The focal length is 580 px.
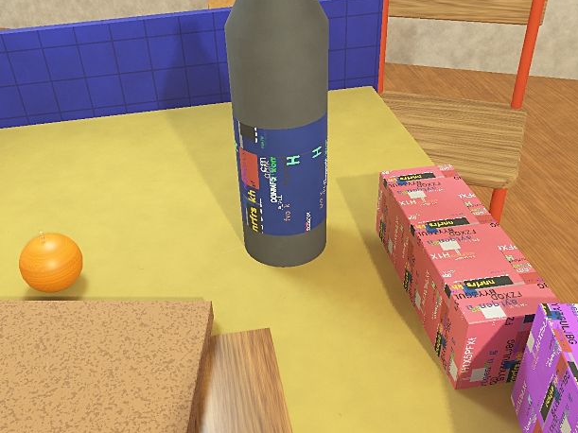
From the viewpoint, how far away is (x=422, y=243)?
1.621ft

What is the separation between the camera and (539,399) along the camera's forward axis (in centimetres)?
39.5

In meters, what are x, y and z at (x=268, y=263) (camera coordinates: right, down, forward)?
(-0.021, 0.048, 0.588)

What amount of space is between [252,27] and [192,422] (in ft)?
1.008

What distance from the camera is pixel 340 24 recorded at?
89.0 centimetres

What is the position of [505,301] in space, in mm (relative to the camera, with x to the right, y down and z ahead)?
(159, 62, 435)

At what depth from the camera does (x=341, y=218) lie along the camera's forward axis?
0.653 meters

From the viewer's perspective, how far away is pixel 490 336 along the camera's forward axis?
429mm

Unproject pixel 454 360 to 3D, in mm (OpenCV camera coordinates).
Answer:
(127, 111, 453)

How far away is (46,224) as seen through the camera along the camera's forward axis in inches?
26.01

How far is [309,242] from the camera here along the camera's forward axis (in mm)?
579

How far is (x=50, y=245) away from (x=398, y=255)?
334mm

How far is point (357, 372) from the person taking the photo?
0.476m

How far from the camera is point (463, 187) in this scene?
1.844ft

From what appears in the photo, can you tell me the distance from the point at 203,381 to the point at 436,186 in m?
0.284

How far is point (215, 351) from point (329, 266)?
15.4cm
